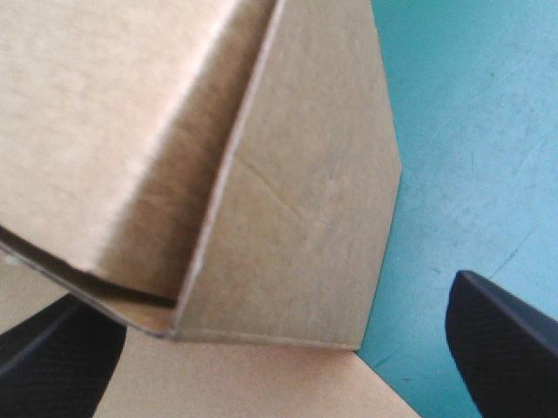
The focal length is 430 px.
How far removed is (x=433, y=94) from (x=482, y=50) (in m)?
0.040

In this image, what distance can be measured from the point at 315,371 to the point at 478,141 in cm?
15.6

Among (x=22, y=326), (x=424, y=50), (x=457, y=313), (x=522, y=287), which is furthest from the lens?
(x=424, y=50)

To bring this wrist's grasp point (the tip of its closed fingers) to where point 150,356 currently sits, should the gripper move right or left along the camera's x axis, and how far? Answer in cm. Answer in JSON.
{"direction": "left", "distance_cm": 7.7}

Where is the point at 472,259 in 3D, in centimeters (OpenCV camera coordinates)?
(10.1, 3.7, 22.5)

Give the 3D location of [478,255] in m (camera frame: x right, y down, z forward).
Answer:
(0.104, 0.035, 0.225)

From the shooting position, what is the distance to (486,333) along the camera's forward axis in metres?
0.101

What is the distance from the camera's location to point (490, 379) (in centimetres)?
10.0

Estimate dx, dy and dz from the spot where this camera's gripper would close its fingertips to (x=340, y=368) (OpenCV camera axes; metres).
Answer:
(0.031, 0.061, 0.102)

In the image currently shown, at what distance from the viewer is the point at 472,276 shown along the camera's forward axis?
113mm

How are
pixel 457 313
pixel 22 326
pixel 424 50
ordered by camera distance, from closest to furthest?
pixel 22 326 → pixel 457 313 → pixel 424 50

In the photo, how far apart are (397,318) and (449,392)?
1.58 inches

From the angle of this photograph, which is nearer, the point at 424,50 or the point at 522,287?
the point at 522,287

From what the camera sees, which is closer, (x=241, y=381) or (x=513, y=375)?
(x=513, y=375)

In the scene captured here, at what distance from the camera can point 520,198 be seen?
0.229 meters

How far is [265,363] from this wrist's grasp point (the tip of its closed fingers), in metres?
0.130

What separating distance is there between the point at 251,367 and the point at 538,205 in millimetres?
175

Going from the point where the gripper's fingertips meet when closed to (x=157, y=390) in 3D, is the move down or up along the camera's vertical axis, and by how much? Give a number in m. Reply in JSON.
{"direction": "down", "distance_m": 0.083}

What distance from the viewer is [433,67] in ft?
0.883

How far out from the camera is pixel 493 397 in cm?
9.9

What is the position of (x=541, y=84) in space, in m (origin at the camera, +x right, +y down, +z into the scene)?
(0.149, -0.059, 0.246)

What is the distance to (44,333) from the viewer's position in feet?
0.284

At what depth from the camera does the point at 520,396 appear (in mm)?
89

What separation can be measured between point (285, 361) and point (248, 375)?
22 millimetres

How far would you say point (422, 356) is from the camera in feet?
0.710

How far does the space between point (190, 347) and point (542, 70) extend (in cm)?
25.8
